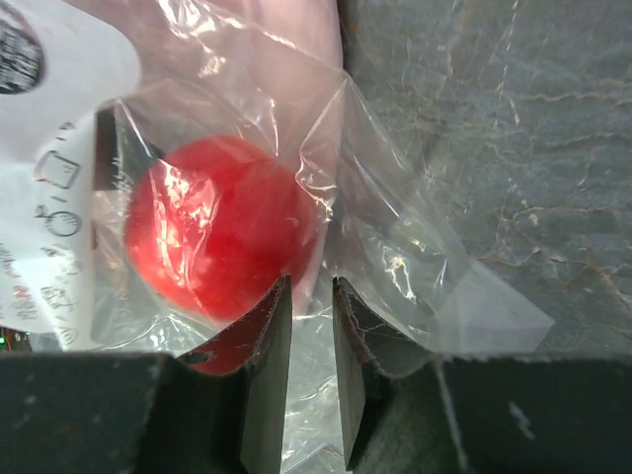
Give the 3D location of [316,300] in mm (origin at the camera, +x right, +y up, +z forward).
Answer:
(0, -32, 196)

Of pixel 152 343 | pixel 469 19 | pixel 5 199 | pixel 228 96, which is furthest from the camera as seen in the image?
pixel 152 343

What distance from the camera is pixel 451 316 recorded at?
163 mm

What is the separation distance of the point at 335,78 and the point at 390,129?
34mm

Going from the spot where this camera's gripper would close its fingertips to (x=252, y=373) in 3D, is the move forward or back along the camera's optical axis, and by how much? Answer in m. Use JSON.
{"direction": "back", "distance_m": 0.090}

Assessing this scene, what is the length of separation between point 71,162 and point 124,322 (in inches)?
6.74

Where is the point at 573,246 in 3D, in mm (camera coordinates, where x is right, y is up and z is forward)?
(93, -3, 138)

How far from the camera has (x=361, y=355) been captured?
0.247ft

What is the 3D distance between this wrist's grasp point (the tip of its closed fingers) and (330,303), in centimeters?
4.7

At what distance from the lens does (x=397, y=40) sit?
0.168 meters

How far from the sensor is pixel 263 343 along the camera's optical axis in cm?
8.4

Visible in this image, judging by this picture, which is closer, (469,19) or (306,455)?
(469,19)

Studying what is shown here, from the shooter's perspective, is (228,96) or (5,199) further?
(228,96)

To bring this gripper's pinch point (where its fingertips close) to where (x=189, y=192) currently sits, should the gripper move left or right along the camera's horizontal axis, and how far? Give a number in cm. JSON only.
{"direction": "left", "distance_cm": 4.4}

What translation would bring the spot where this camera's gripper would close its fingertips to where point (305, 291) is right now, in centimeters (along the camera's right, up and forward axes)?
(-0.3, -0.8, 3.3)

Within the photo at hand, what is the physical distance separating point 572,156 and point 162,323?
0.248 metres

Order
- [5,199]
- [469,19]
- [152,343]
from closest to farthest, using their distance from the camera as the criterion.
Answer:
1. [5,199]
2. [469,19]
3. [152,343]

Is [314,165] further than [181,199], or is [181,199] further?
[314,165]

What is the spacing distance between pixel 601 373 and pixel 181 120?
0.205 metres

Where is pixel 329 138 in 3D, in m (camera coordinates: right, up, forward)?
(0.006, 0.045, 0.172)

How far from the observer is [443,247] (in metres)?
0.163

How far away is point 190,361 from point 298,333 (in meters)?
0.138

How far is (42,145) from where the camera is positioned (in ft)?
0.418

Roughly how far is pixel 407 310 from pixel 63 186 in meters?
0.143

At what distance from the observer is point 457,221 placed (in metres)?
0.160

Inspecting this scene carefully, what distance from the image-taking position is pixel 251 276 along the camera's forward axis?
0.465 ft

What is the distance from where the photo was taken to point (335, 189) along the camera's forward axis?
177 mm
